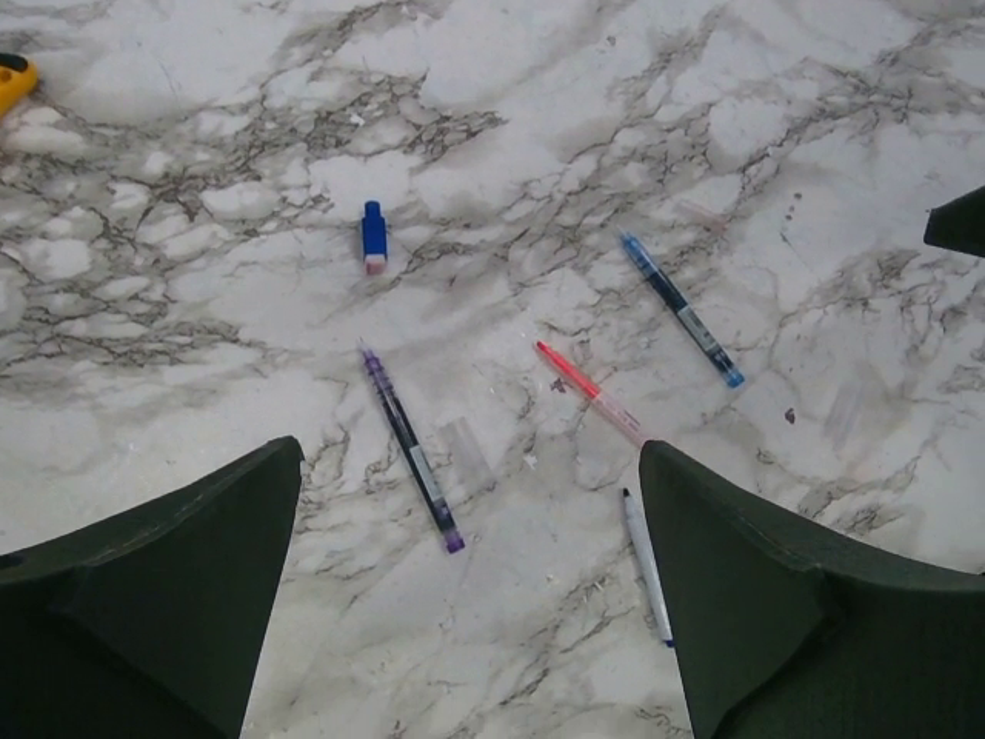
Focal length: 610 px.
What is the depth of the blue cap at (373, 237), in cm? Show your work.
Real size: about 4.2 cm
Edge pixels: (373, 200), (373, 274)
Size in pixels = 274 - 200 = 74 px
Distance = focal length * real size / size in pixels = 610 * 4.2 / 74 = 34.6 cm
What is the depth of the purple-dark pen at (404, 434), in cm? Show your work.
Real size: about 11.8 cm
Edge pixels: (364, 347), (458, 550)
Size in pixels = sqrt((458 - 364)^2 + (550 - 347)^2) = 224 px
Distance = focal length * real size / size in pixels = 610 * 11.8 / 224 = 32.1 cm
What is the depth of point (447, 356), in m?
0.34
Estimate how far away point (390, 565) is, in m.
0.31
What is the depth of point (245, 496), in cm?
11.5
